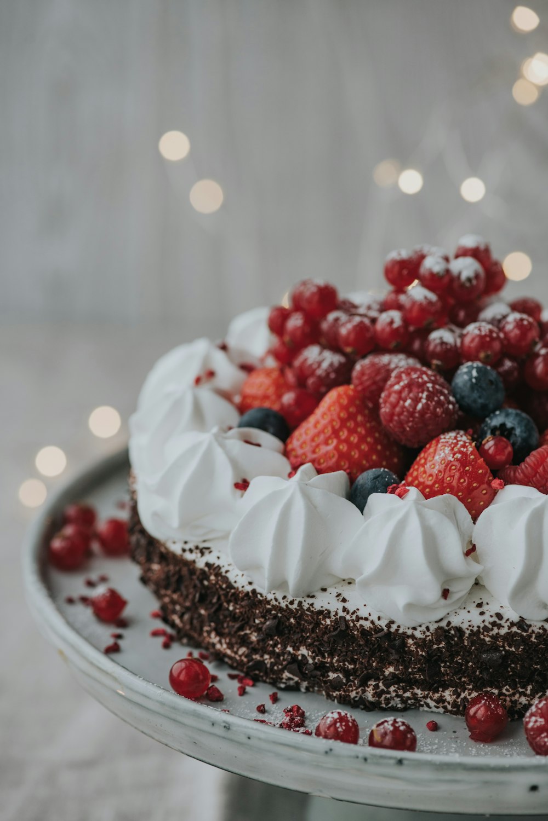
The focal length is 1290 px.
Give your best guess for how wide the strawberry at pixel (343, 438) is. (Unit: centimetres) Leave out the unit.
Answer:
2.6
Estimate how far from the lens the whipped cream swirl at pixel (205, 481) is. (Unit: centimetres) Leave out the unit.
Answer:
30.3
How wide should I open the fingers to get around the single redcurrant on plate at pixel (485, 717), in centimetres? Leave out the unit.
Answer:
0.9
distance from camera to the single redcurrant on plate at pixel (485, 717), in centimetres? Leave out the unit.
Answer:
26.5
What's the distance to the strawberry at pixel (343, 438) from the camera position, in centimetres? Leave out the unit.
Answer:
30.2
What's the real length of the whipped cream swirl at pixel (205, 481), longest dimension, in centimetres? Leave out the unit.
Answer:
3.7
